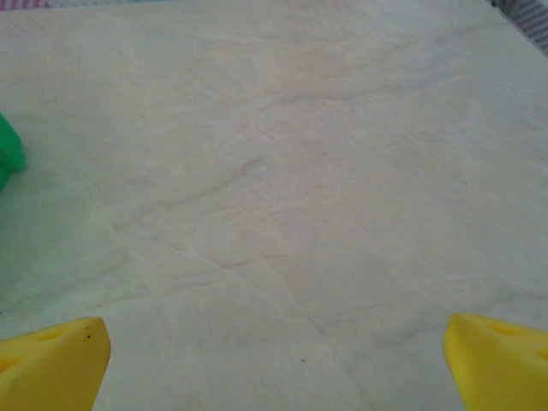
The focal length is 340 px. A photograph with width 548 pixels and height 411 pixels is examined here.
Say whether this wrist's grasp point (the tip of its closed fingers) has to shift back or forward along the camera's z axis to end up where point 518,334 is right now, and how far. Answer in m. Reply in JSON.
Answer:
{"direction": "back", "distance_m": 0.017}

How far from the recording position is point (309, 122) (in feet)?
0.762

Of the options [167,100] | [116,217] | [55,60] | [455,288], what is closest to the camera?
[455,288]

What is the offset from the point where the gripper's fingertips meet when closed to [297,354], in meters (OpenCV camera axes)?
(0.010, 0.028, 0.051)

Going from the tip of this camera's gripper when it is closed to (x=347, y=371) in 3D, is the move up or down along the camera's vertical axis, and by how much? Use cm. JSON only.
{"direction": "down", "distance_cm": 3.3}

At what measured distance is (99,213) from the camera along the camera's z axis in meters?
0.190

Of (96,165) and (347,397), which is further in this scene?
(96,165)

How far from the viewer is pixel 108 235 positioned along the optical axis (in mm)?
181

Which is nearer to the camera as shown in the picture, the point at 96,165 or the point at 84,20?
the point at 96,165

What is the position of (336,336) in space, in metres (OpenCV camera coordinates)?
(0.029, 0.057, 0.147)

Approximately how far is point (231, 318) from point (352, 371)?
56mm

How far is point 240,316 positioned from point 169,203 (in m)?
0.079

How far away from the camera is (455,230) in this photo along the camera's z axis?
178 mm

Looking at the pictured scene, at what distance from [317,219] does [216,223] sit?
5.5 cm

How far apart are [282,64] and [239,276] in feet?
0.619

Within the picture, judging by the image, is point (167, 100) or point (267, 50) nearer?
point (167, 100)

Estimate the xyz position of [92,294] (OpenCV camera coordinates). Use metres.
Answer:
(-0.086, 0.043, 0.161)

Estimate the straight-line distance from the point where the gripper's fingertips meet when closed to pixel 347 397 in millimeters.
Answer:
65

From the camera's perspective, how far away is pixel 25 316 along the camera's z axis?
0.156 meters

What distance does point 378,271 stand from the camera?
0.165 metres

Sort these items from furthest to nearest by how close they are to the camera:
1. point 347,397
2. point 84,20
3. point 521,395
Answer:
point 84,20, point 347,397, point 521,395

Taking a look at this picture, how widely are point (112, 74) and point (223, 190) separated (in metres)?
0.161

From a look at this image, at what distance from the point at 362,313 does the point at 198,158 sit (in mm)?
133

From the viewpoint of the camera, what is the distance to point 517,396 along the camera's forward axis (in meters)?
0.067

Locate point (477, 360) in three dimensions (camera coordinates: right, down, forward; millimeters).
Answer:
(50, 37, 79)

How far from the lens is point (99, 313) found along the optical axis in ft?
0.512

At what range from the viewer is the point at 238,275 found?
16.6 cm
